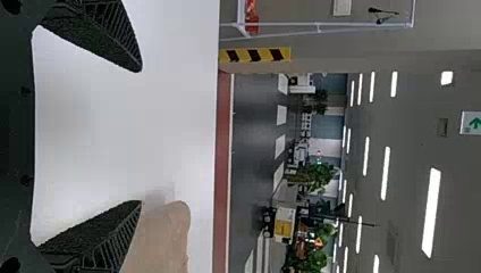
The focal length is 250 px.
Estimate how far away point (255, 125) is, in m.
4.554
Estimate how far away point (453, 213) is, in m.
2.981
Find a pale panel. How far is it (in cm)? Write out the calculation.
Pixel: (471, 122)
Edge pixels: (470, 112), (470, 134)
Size in pixels = 134 - 112 = 22 px
Real size ≈ 22.4 cm
Depth = focal length * real size / size in pixels = 250 * 22.4 / 22 = 254.5 cm
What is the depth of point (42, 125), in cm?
22.8
